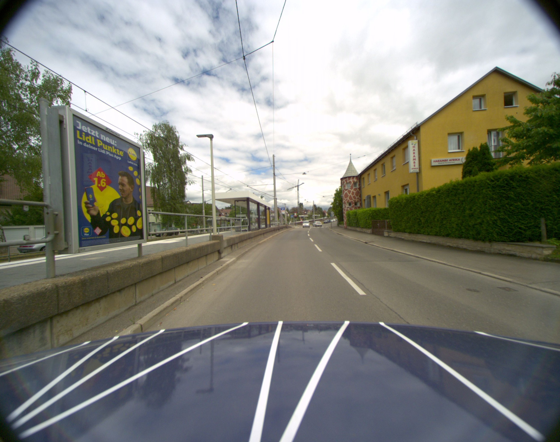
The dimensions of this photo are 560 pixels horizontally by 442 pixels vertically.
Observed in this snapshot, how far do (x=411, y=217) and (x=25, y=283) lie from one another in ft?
48.3

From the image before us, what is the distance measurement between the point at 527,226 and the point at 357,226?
18.5 metres

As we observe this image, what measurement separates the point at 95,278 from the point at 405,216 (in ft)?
47.3

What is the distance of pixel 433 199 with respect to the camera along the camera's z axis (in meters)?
9.89

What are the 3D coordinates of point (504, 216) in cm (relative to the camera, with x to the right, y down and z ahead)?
(767, -24, 676)

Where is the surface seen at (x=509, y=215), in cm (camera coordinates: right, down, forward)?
(774, -27, 666)

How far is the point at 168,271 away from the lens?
416 cm

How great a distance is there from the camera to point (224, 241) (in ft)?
28.3

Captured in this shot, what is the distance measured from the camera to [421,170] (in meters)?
15.2

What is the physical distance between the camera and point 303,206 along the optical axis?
78.7 meters

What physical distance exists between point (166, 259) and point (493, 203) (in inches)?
415

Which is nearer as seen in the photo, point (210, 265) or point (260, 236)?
point (210, 265)

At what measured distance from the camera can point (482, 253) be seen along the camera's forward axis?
7639mm

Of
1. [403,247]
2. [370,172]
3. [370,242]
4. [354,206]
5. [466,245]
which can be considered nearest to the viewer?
[466,245]

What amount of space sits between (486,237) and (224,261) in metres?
9.89

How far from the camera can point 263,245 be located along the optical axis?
44.2 ft

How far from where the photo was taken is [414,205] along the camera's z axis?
11464 millimetres

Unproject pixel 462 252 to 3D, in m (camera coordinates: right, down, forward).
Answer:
(7.81, 1.27, 8.49)

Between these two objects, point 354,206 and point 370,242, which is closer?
point 370,242

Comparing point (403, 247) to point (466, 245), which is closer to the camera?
point (466, 245)

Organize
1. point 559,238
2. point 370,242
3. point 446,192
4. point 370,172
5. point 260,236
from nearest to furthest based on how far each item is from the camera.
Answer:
1. point 559,238
2. point 446,192
3. point 370,242
4. point 260,236
5. point 370,172

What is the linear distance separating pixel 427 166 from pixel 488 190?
9.25 metres

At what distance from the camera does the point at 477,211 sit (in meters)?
7.55
